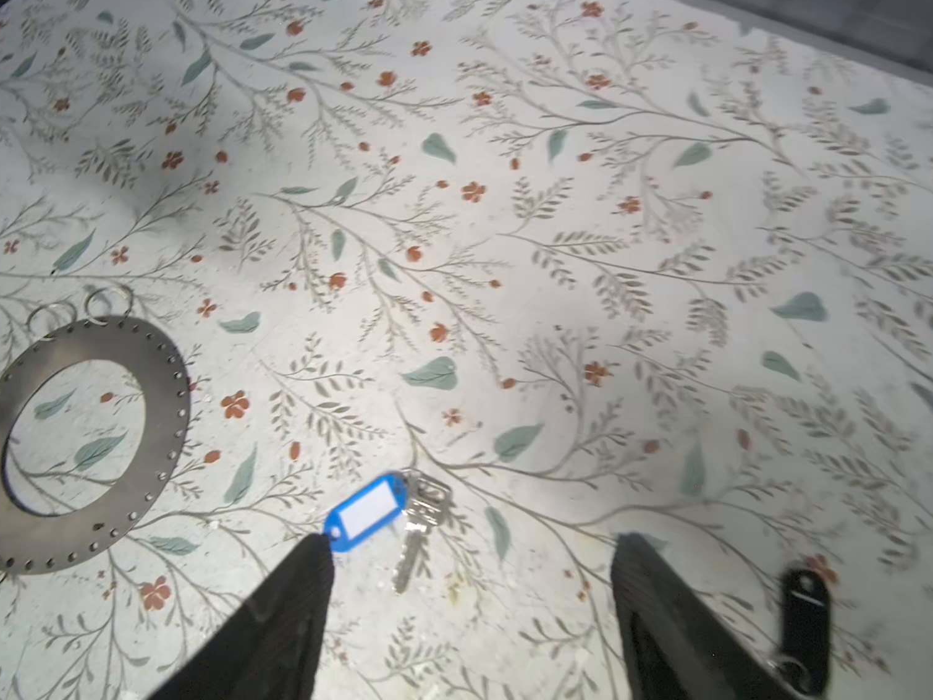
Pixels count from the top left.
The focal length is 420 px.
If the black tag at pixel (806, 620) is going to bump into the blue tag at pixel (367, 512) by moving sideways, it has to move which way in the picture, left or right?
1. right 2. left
2
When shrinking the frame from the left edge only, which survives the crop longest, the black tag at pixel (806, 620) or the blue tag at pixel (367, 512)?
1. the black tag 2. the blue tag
1
